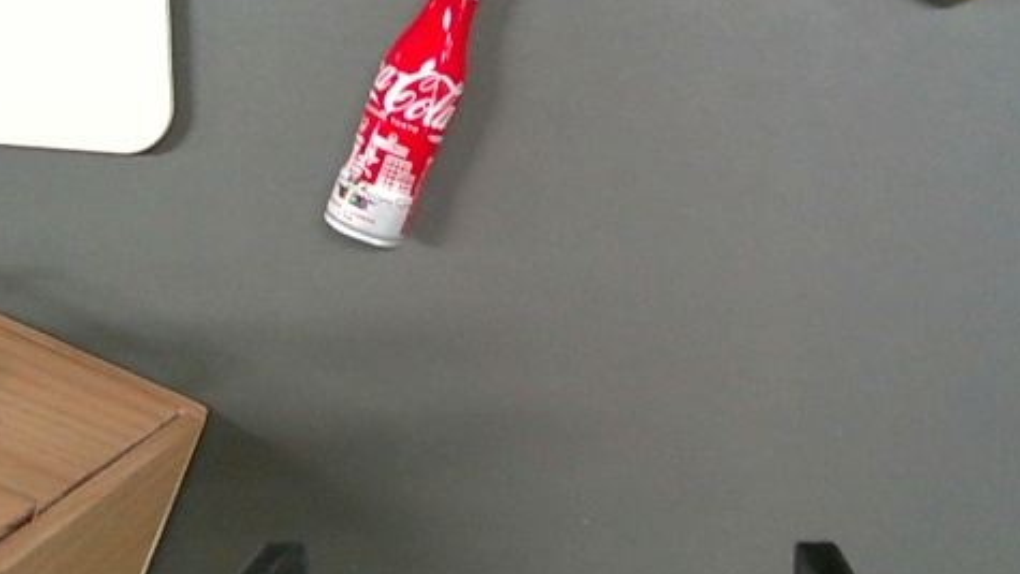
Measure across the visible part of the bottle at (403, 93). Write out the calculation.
Physical size ≈ 5.0 cm
Endpoints: (375, 82), (453, 113)
Apparent size = √((453 - 375)² + (113 - 82)²) = 84 px
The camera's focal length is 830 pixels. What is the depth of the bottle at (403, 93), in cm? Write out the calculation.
Depth = focal length · physical size / apparent size = 830 · 5.0 / 84 = 49.4 cm
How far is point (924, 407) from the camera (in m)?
0.600
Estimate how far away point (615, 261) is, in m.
0.576
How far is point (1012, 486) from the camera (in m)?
0.614
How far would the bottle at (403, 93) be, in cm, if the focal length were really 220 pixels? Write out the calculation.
Depth = focal length · physical size / apparent size = 220 · 5.0 / 84 = 13.1 cm
